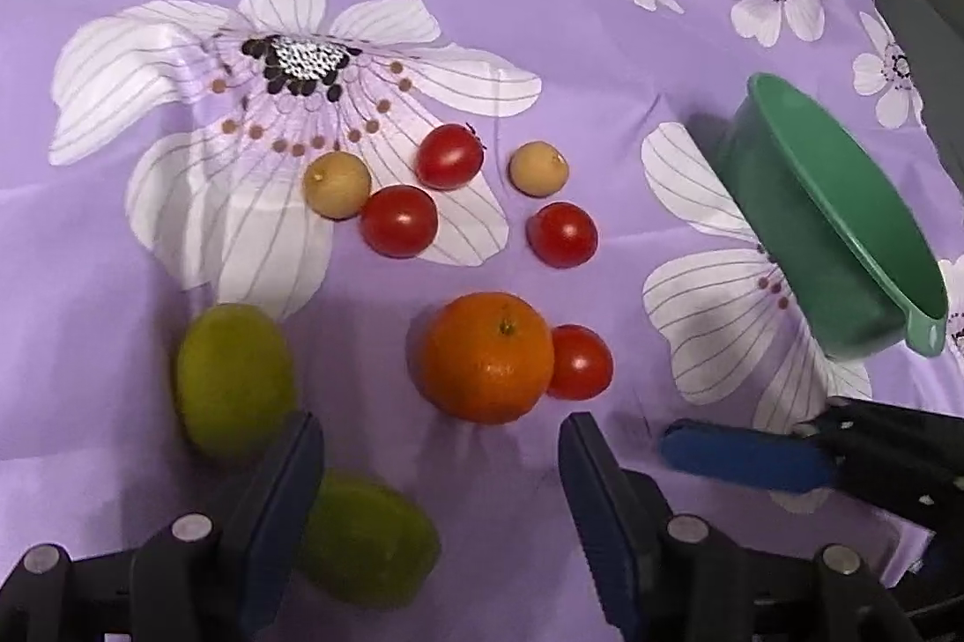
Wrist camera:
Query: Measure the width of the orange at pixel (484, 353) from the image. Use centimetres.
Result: 4.2 cm
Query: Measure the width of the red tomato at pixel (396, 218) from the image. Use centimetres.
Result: 2.9 cm
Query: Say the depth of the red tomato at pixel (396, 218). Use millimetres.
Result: 193 mm
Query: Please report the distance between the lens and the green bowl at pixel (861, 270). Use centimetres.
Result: 21.0 cm
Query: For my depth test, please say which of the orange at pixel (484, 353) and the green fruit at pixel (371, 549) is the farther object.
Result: the orange
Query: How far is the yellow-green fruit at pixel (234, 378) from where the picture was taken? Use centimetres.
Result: 12.8 cm
